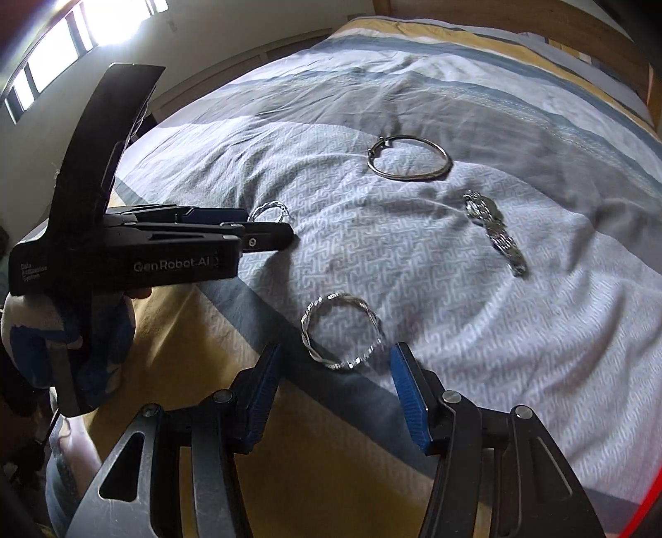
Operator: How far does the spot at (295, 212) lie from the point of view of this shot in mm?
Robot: 169
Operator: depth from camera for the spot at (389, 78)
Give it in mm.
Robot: 315
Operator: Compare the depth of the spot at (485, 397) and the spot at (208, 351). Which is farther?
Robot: spot at (208, 351)
